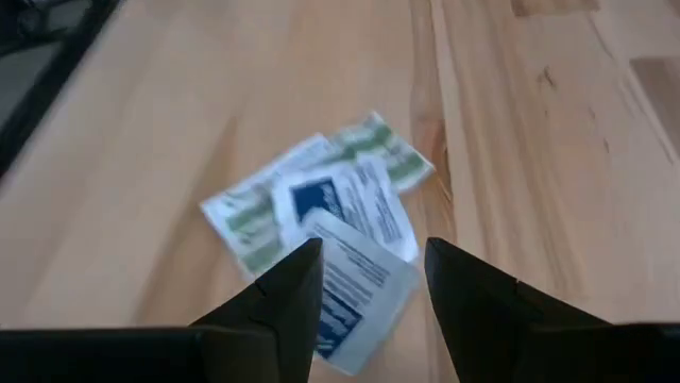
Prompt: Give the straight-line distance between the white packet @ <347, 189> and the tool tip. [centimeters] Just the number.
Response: 3.8

